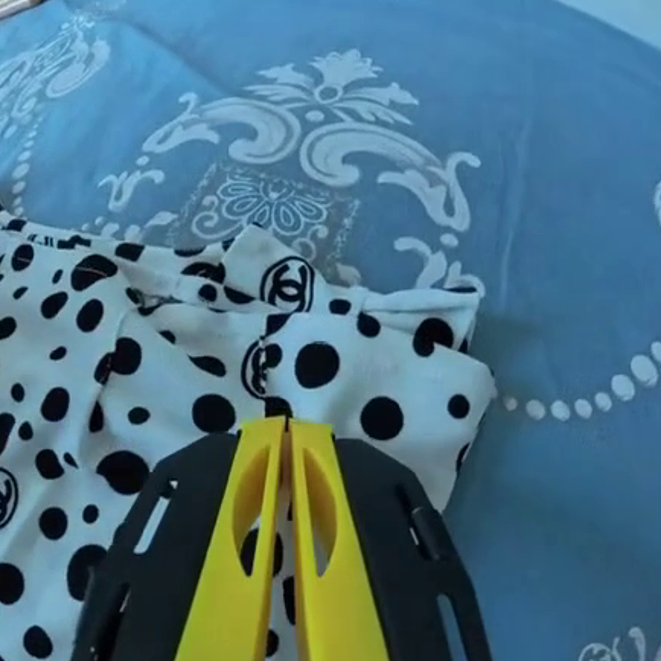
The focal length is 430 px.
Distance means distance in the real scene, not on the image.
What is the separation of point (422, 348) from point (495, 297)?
0.253 feet

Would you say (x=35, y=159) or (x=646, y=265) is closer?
(x=646, y=265)

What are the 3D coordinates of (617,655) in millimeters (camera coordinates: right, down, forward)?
(176, 171, 167)

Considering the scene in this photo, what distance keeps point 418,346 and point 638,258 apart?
0.208 metres

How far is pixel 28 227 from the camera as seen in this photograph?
31.2 centimetres

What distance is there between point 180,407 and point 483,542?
0.183 meters

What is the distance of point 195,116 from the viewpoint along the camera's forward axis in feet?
1.186

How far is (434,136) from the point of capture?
1.099 feet

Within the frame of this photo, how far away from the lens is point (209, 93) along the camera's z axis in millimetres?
375

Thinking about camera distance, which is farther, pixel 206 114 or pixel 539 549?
pixel 206 114

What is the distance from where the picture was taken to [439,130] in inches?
13.31

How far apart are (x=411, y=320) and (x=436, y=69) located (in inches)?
11.41

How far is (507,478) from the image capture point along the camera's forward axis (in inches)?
8.62

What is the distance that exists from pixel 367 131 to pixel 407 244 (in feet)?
0.381

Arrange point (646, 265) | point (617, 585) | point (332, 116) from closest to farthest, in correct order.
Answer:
point (617, 585), point (646, 265), point (332, 116)

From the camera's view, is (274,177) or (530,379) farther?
(274,177)

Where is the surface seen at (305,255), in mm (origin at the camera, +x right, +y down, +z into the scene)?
(-16, -51, 289)

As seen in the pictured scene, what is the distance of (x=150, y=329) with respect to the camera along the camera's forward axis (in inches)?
9.46

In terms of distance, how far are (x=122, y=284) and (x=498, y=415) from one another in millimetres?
247

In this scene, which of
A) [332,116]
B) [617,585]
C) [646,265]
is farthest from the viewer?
[332,116]

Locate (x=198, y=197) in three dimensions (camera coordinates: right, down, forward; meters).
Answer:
(-0.098, -0.106, 0.317)

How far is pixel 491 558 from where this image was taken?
19.9cm

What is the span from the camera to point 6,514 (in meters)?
0.209
